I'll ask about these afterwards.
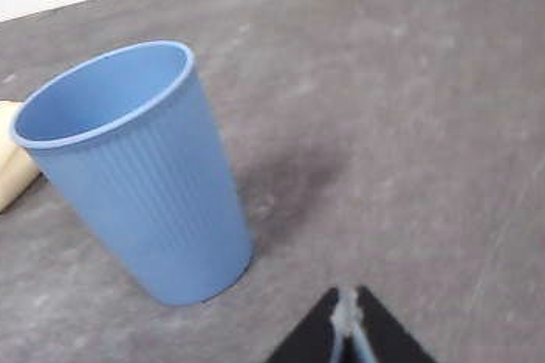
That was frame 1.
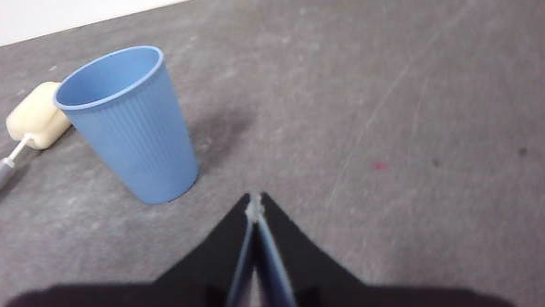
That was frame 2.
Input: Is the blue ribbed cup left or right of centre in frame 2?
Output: left
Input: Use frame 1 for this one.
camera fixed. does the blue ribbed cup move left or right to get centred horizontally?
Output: right
